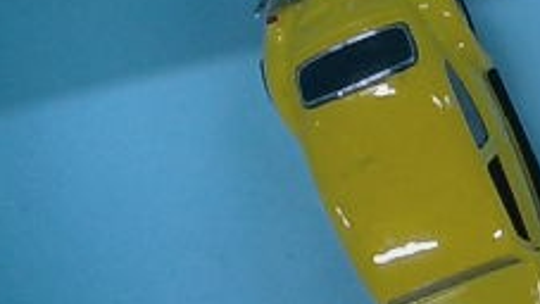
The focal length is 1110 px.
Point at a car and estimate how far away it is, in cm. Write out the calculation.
Position in the image: (386, 89)
Edges: (332, 219), (521, 129)
Apparent span = √((521 − 332)² + (219 − 129)²) = 209 px
Real span ≈ 4.5 cm
Distance from the camera = focal length × real span / apparent span = 1110 × 4.5 / 209 = 23.9 cm
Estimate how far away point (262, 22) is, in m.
0.257
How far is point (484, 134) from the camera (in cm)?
22.5
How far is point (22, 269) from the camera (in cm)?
27.9
